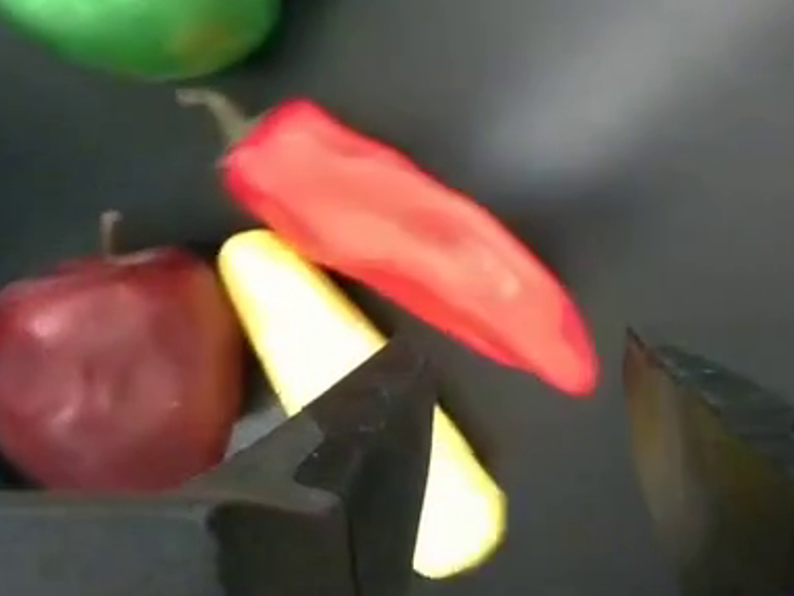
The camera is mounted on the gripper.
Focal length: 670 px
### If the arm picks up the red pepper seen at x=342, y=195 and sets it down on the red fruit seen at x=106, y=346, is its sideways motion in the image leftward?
Yes.

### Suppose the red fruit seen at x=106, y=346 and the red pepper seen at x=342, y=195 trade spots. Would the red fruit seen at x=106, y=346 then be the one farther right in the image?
Yes.

